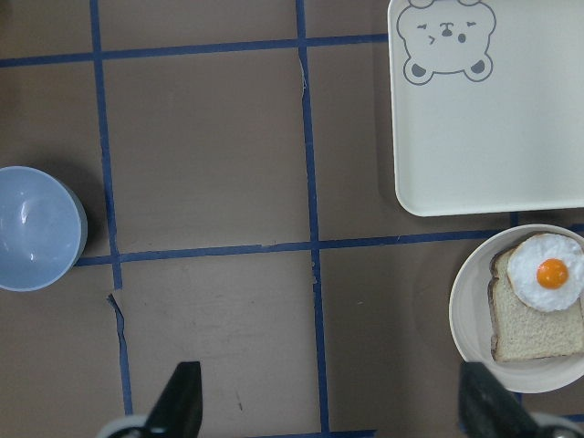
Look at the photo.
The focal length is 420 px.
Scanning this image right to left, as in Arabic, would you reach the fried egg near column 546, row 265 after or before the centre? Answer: Before
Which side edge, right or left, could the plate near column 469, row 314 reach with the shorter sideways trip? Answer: Right
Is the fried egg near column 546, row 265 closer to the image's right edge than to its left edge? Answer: Yes
